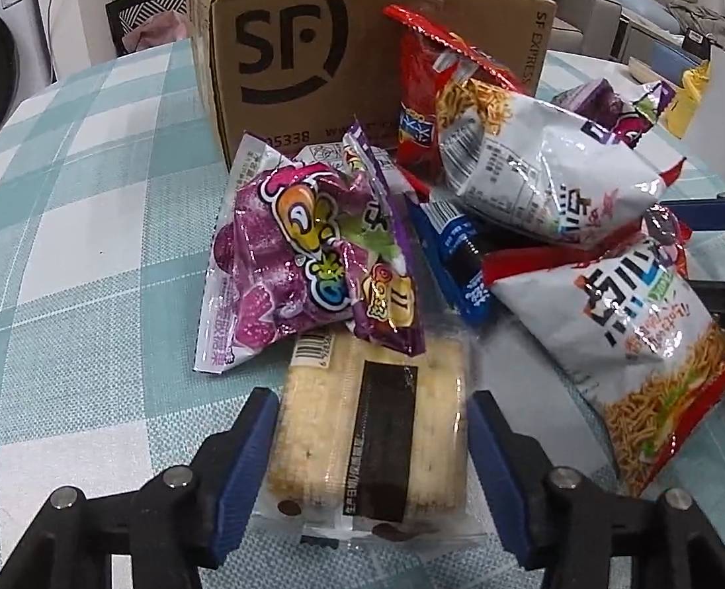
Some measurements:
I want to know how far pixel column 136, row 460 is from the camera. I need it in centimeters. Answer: Roughly 12.7 cm
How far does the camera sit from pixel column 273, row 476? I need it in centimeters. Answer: Roughly 11.1 cm
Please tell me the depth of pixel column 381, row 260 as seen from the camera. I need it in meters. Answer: Roughly 0.145 m
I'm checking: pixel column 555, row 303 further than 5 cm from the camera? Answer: Yes
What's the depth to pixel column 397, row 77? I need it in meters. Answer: Roughly 0.207 m
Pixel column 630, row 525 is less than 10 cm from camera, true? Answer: Yes
